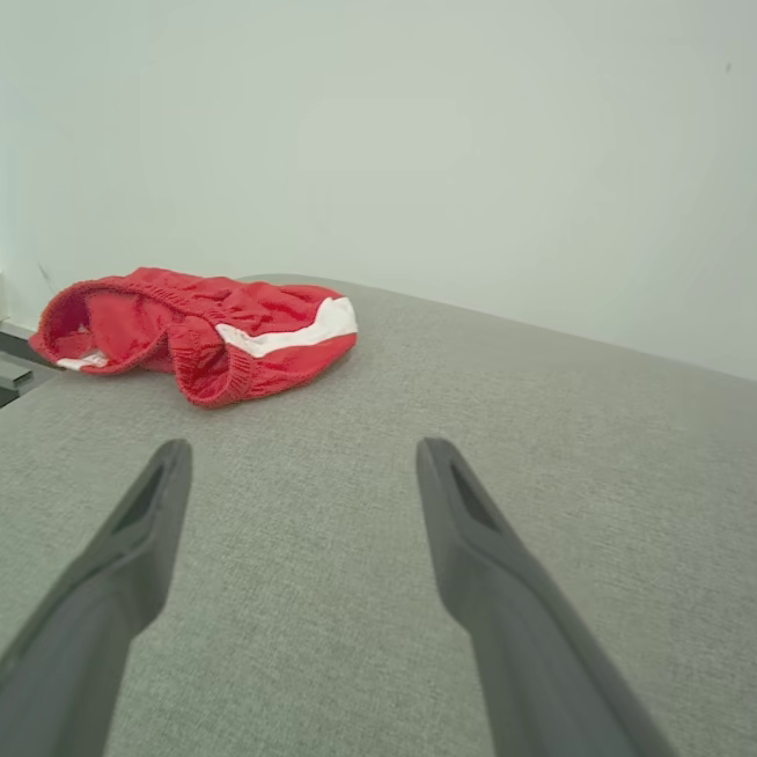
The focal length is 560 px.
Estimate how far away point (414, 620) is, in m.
0.236
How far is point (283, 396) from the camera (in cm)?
35.4
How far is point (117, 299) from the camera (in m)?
0.385
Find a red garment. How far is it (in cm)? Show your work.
Pixel: (243, 339)
Endpoints: (41, 322), (340, 355)
Size in the image = √((340 - 41)² + (355 - 322)²) = 301 px
Actual size ≈ 20.8 cm
Distance = focal length · actual size / size in the image = 560 · 20.8 / 301 = 38.7 cm
